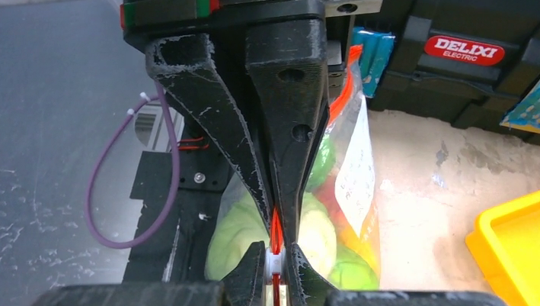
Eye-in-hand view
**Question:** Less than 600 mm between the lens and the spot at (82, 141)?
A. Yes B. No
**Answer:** A. Yes

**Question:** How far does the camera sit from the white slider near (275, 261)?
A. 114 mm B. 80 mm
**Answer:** A. 114 mm

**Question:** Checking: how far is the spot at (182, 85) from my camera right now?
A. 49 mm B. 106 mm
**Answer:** B. 106 mm

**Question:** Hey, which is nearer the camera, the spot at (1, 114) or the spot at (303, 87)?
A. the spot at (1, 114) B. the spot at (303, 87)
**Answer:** B. the spot at (303, 87)

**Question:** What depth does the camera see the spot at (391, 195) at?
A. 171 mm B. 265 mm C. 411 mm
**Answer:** C. 411 mm

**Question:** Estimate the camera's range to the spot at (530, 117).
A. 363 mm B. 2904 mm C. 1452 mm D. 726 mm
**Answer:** A. 363 mm

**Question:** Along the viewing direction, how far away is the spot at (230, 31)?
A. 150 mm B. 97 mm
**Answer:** B. 97 mm

